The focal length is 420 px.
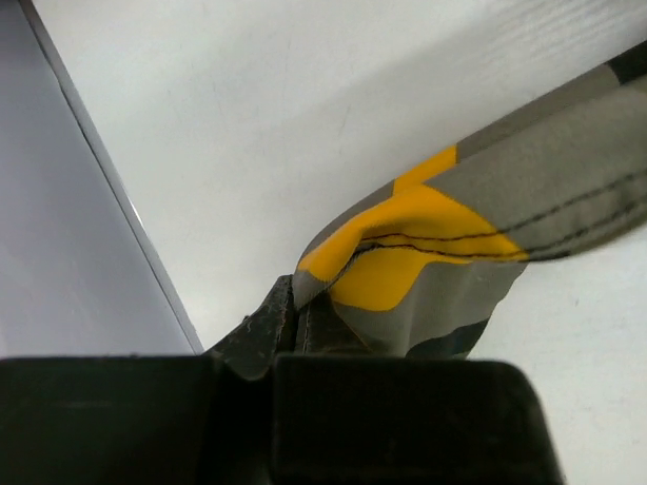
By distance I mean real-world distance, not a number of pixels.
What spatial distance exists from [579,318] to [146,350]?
1.005 feet

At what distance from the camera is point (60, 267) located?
11.65 inches

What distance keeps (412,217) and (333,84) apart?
0.323 feet

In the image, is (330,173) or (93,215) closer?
(330,173)

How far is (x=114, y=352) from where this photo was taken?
314mm

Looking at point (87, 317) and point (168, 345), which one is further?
point (168, 345)

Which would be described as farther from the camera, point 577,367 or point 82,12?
point 82,12

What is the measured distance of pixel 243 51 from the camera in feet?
0.73

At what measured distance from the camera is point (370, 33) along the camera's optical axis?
19.6 cm

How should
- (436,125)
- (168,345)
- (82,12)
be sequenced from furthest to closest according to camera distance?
(168,345), (82,12), (436,125)

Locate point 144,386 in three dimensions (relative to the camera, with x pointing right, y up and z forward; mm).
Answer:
(-14, -12, 33)

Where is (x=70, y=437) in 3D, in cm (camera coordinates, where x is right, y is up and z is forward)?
(-1.9, -1.5, 3.1)

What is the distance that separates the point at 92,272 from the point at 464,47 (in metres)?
0.30

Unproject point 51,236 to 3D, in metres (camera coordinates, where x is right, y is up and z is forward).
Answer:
(-0.198, 0.004, 0.296)

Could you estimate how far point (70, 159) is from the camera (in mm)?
322

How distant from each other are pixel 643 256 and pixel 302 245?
16.9cm

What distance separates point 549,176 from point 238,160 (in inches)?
6.59

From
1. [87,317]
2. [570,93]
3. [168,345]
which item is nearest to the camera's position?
[570,93]

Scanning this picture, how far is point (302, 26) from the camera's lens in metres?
0.21

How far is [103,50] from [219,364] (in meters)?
0.28

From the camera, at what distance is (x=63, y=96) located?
1.070 feet

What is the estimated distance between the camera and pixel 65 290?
0.29 m

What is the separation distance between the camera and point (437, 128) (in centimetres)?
19.9
